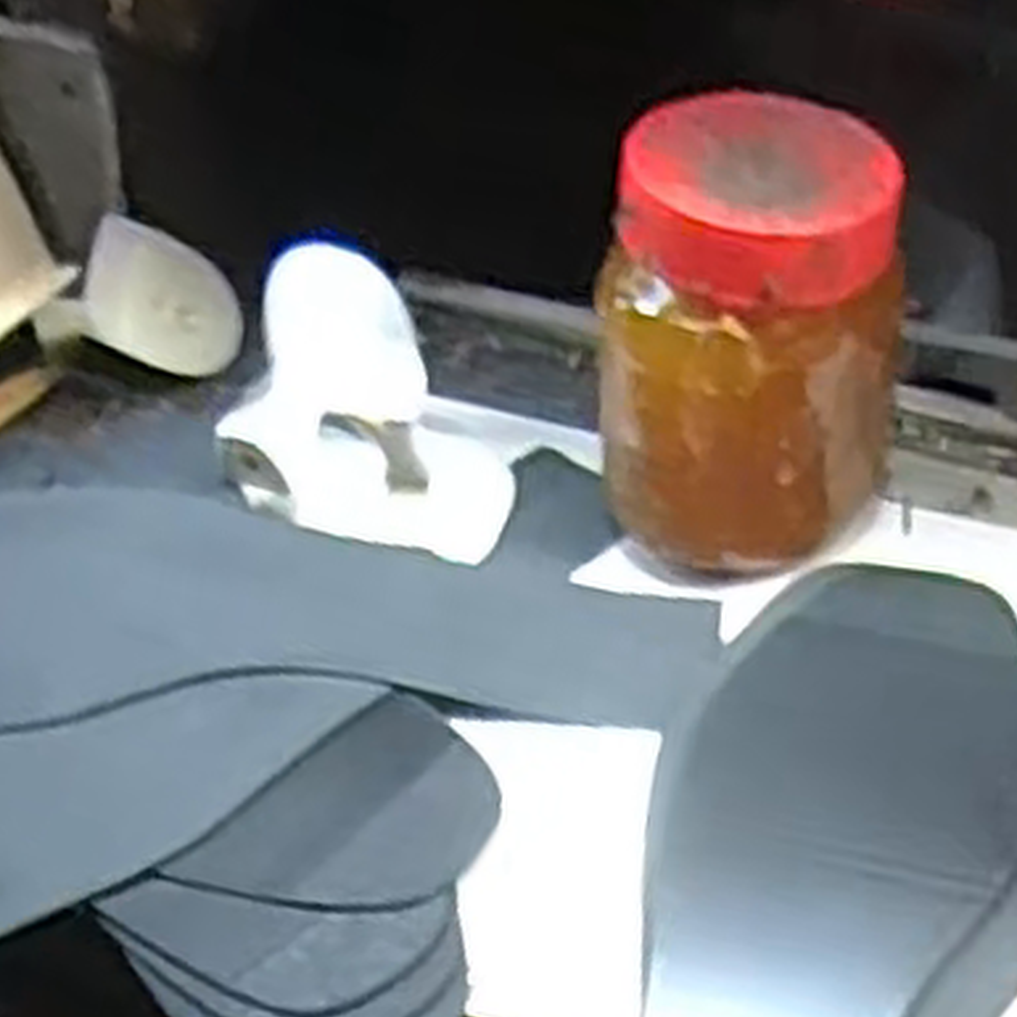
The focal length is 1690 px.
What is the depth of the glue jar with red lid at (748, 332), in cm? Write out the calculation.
Edges: (754, 92), (742, 577)
Physical span ≈ 12.9 cm
Span in pixels = √((754 - 742)² + (577 - 92)²) = 485 px
Distance = focal length × physical span / span in pixels = 1690 × 12.9 / 485 = 45.0 cm
